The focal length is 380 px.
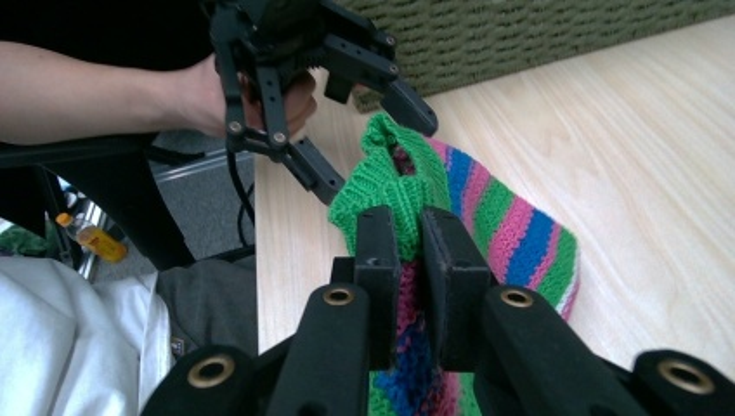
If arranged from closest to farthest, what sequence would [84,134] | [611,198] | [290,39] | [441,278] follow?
[441,278]
[290,39]
[611,198]
[84,134]

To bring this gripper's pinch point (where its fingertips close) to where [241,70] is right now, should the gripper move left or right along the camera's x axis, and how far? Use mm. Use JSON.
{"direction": "left", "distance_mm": 78}

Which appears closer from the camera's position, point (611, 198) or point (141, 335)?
point (611, 198)

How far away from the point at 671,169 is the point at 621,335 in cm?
13.3

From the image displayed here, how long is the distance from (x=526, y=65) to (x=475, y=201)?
222mm

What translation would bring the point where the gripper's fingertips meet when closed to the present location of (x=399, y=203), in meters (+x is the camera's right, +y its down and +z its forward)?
(0.001, -0.008, 0.003)

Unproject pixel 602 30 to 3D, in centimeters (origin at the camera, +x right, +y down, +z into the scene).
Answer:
(21.0, -15.9, 33.4)

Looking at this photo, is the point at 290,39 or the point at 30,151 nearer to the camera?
the point at 290,39

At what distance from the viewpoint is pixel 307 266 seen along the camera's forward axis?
274 mm

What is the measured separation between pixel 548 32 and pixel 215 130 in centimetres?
29.1

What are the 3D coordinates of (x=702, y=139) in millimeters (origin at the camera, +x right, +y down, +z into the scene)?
(244, -50, 272)

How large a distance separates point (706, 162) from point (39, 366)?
49.0cm

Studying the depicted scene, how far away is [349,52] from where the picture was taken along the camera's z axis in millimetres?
225

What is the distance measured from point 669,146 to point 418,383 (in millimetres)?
292

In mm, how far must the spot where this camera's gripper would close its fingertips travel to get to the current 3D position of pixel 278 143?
105

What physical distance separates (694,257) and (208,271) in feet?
1.34

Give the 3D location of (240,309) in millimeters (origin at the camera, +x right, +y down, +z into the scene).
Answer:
(-126, 101, 372)

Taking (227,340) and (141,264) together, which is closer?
(227,340)

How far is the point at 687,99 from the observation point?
0.29 metres

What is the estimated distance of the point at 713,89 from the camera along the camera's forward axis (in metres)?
0.30

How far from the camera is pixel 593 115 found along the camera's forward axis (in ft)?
1.00

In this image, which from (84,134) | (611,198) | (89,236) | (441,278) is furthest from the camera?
(89,236)

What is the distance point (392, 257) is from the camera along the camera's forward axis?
0.08 meters

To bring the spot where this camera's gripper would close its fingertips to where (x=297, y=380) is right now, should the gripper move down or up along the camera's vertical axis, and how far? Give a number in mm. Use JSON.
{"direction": "down", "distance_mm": 16}

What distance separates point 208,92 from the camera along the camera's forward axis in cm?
26.0

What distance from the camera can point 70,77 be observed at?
0.977 feet

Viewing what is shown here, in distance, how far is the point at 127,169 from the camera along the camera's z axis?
0.42m
